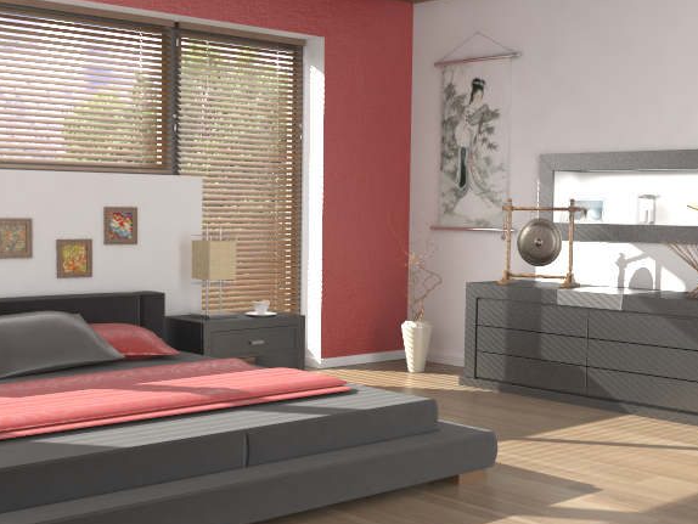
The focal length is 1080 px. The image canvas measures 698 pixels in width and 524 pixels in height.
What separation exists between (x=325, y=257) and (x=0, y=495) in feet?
13.5

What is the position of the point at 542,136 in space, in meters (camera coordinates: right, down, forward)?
(1.18, -0.76, 6.59)

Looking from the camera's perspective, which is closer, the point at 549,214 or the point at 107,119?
the point at 107,119

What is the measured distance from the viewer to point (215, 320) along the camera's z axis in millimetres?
5753

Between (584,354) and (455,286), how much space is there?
1.53 meters

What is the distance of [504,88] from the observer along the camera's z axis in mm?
6776

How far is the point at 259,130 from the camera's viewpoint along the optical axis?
6725mm

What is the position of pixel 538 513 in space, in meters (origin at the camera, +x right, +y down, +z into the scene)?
(0.65, 0.86, 3.68)

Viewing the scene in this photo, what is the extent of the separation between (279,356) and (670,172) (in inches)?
97.9

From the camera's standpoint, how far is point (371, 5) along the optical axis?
23.2ft

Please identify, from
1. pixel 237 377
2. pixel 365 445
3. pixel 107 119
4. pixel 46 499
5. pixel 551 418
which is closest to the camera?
pixel 46 499

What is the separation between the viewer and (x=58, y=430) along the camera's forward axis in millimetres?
3421

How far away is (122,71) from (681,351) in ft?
11.0

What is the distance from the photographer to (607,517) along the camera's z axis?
3650 mm

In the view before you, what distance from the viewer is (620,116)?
619 centimetres

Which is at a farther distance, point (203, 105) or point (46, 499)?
point (203, 105)

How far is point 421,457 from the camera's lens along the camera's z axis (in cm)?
384

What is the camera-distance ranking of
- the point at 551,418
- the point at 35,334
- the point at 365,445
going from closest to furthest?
the point at 365,445 → the point at 35,334 → the point at 551,418

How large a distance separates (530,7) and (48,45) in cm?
288

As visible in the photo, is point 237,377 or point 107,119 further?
point 107,119

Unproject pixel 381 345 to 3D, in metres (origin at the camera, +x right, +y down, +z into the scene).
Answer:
(0.22, 0.57, 7.29)

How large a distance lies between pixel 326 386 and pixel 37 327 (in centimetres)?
137

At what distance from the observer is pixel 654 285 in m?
6.05
